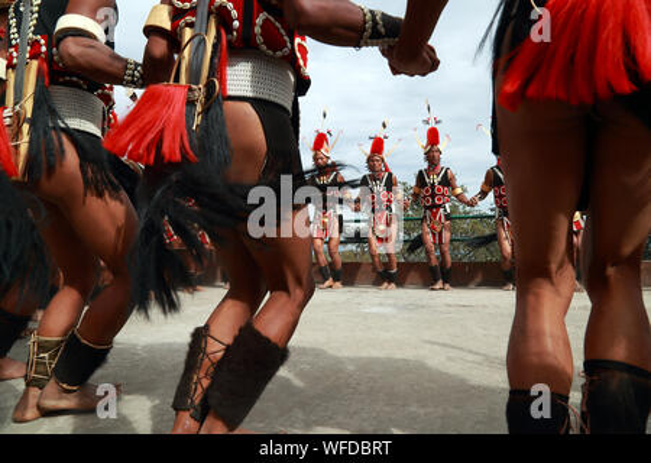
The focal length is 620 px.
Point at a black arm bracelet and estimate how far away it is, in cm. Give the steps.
Location: (379, 28)
Edge pixels: (365, 26), (400, 31)
Size in the image = sqrt((400 - 365)^2 + (31 - 26)^2) = 35 px
True size ≈ 8.2 cm
Distance = focal length * true size / size in the image = 620 * 8.2 / 35 = 145.3 cm
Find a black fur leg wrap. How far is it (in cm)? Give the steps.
Location: (243, 375)
Edge pixels: (220, 418), (264, 336)
Size in the image = sqrt((264 - 220)^2 + (418 - 336)^2) = 93 px
True size ≈ 21.7 cm
Distance = focal length * true size / size in the image = 620 * 21.7 / 93 = 144.7 cm
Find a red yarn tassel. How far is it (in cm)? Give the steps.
Location: (154, 128)
Edge pixels: (120, 156), (187, 94)
Size in the image = sqrt((187 - 120)^2 + (156 - 94)^2) = 91 px
True size ≈ 20.8 cm
Distance = focal length * true size / size in the image = 620 * 20.8 / 91 = 141.7 cm
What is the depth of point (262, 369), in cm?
145.0
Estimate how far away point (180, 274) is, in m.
1.452
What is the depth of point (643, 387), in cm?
120.3
